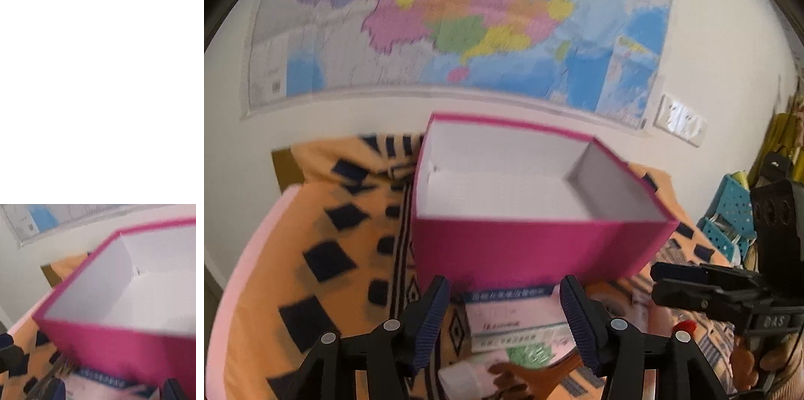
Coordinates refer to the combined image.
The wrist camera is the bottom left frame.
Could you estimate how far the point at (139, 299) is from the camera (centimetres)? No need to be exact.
Somewhere near 38 cm.
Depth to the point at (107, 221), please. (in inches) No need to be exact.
Looks like 18 in.
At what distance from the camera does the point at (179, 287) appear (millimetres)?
Close to 350 mm.
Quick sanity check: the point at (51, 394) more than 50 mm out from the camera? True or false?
True.
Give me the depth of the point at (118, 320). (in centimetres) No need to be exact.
I'd say 36 cm.
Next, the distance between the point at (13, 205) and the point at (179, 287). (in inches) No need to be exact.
Close to 23 in.
